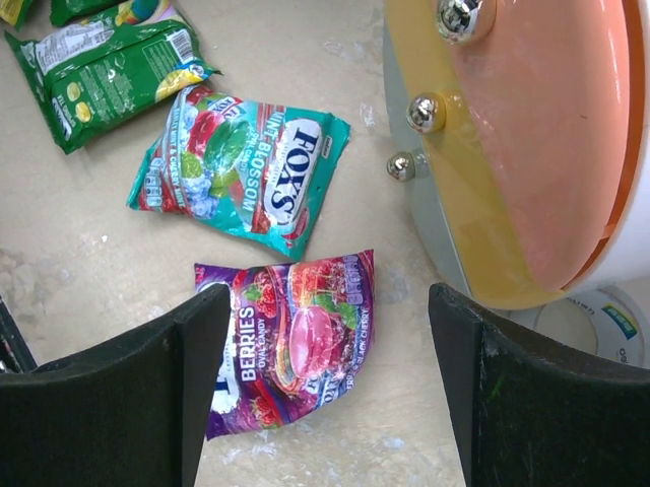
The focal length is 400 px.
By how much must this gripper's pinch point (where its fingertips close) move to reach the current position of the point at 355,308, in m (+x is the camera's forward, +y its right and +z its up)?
(0.148, 0.019, -0.029)

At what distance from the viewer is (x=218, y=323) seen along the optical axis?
13.5 centimetres

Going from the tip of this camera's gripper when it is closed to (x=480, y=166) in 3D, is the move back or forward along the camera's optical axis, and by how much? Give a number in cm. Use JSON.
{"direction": "forward", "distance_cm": 4.4}

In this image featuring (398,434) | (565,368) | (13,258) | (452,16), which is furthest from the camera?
(13,258)

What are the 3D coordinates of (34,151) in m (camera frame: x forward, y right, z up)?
(0.364, -0.276, 0.090)

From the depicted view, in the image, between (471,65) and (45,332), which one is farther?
(45,332)

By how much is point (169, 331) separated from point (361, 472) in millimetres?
268

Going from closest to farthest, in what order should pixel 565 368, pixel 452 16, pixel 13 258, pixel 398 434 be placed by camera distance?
pixel 565 368, pixel 452 16, pixel 398 434, pixel 13 258

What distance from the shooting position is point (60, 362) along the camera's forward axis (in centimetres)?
7.8

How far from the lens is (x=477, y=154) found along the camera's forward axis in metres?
0.193

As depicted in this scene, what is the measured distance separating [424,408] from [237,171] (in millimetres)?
241

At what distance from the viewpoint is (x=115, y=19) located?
14.67 inches

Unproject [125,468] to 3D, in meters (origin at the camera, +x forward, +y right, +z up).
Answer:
(0.077, -0.040, -0.043)

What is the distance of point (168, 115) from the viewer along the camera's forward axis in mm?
370

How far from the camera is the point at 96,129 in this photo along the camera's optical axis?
1.126 feet

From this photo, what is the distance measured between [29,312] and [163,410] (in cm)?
32.6

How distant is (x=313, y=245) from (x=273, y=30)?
0.725ft

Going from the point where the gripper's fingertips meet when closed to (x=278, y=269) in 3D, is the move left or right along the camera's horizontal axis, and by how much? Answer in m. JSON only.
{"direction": "left", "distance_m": 0.040}

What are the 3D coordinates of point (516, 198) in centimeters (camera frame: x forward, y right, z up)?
(16.4, 7.6, 2.1)

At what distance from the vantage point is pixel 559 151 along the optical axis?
13.3cm

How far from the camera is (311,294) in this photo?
0.300 meters

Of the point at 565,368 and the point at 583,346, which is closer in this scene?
the point at 565,368

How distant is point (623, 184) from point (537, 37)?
5.5 cm

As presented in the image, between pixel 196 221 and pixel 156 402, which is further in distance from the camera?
pixel 196 221

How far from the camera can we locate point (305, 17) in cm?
39.4

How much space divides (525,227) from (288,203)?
19.4cm

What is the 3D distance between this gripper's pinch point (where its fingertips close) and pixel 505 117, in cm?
9.8
